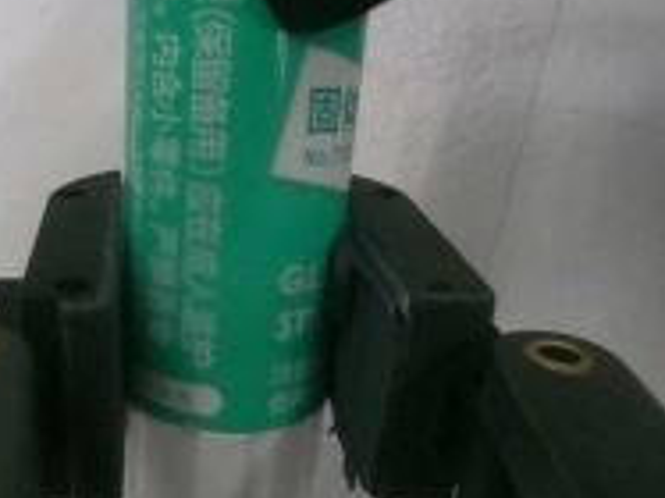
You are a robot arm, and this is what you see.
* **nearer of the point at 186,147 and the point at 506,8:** the point at 186,147
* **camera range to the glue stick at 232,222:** 4 inches
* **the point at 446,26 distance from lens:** 10 inches
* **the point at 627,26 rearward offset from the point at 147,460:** 6 inches
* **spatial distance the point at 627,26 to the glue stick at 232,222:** 8 inches
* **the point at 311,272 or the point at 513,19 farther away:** the point at 513,19
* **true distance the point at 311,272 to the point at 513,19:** 7 inches
